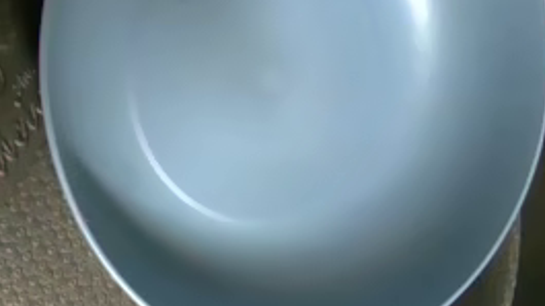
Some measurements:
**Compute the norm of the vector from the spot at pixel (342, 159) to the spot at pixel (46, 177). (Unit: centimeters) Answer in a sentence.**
A straight line from the spot at pixel (342, 159) to the spot at pixel (46, 177) would be 12.5 cm long.

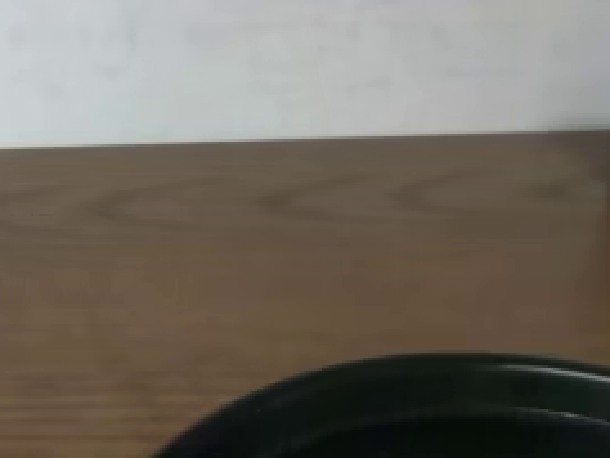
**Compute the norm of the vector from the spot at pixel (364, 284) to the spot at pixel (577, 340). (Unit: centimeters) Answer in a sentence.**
A straight line from the spot at pixel (364, 284) to the spot at pixel (577, 340) would be 11.1 cm long.

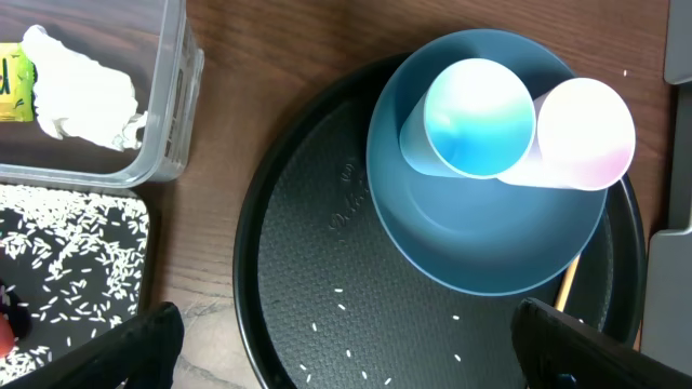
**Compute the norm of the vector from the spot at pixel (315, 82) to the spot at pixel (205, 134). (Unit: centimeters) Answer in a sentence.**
A straight line from the spot at pixel (315, 82) to the spot at pixel (205, 134) would be 9.8 cm long.

